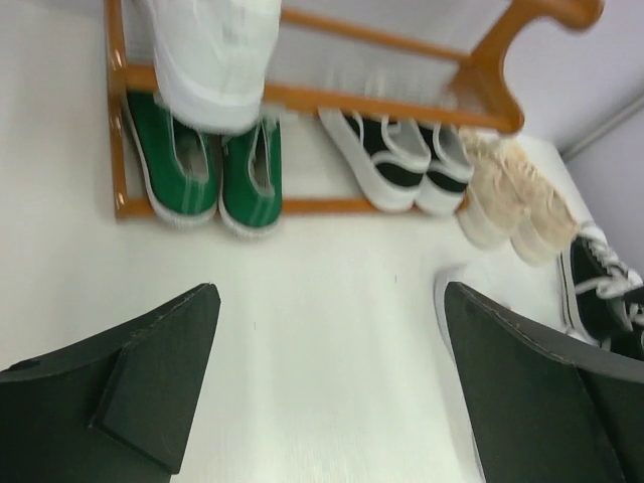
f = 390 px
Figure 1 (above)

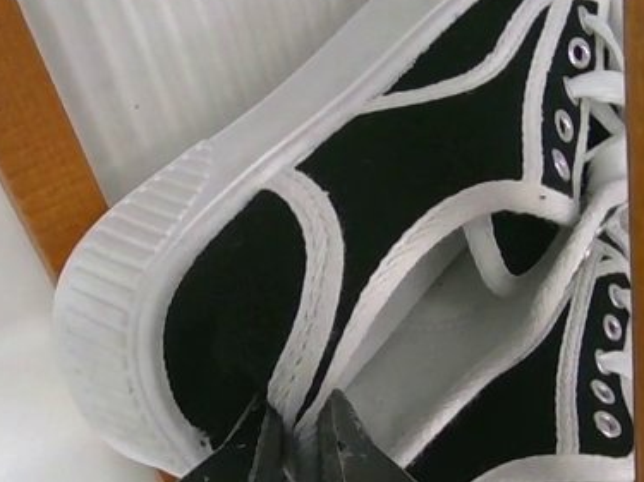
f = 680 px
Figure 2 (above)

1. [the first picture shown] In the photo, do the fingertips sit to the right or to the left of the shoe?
right
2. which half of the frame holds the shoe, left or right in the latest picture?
right
